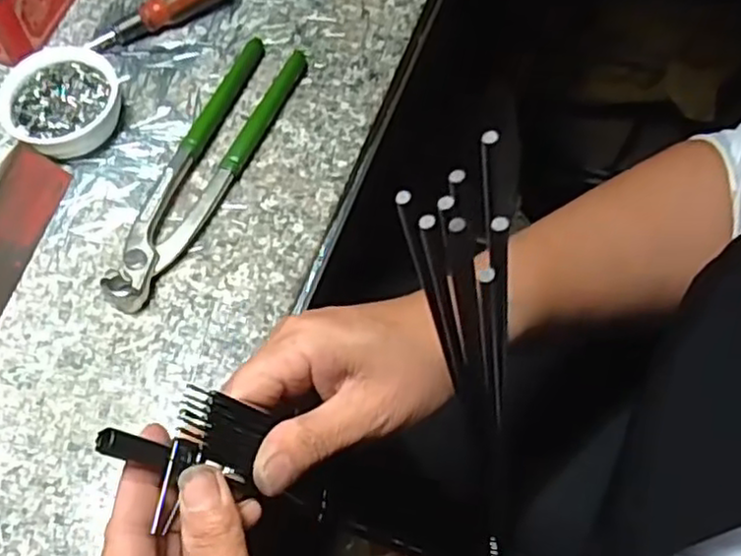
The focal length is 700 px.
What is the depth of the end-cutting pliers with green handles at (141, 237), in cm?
41.3
